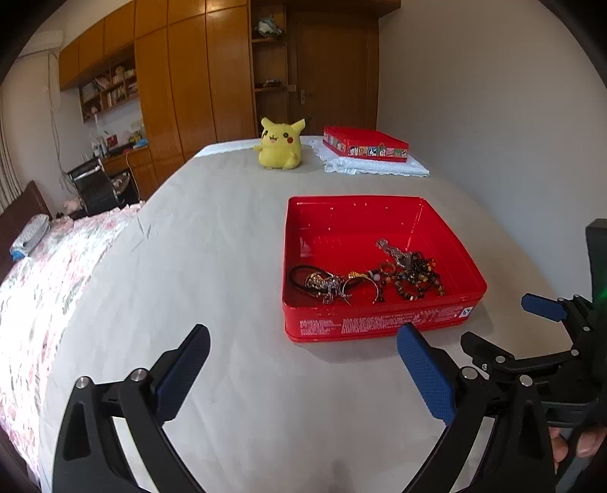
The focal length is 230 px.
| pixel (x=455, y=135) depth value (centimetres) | 110.5 |
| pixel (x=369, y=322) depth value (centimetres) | 22.8 |
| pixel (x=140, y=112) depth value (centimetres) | 188.1 |
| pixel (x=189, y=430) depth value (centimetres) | 16.7 |
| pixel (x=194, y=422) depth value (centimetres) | 17.4 |
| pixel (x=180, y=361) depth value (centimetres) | 7.8 |
